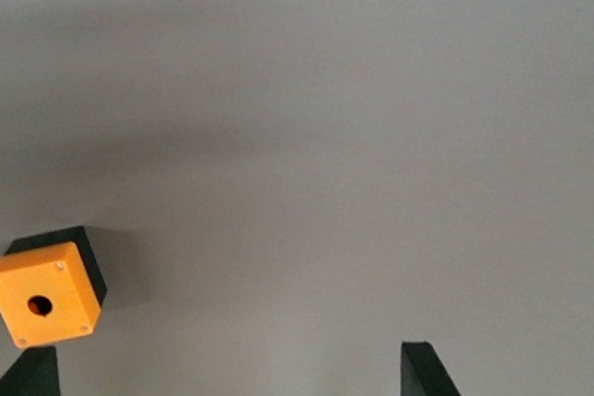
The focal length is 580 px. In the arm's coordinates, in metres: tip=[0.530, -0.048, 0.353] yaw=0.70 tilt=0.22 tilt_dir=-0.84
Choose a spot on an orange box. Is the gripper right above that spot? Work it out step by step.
Orange box: at (45, 283)
Spot straight below the gripper: (247, 75)
Gap right in the image ≈ -0.175 m
Gap up in the image ≈ -0.163 m
Image right, in the arm's axes = (cos(yaw), sin(yaw)) = (cos(0.70), sin(0.70)) = (0.765, 0.644)
Image up, in the arm's axes = (-sin(yaw), cos(yaw)) = (-0.644, 0.765)
Move = gap right * image right + gap up * image up = -0.175 * (0.765, 0.644) + (-0.163) * (-0.644, 0.765) = (-0.029, -0.237) m
Goal = tip + move = (0.530, -0.048) + (-0.029, -0.237) = (0.501, -0.285) m
Length of the move = sqrt((-0.029)^2 + (-0.237)^2) = 0.239 m
Lined up (within 0.02 m)? 0.239 >= 0.02, so no
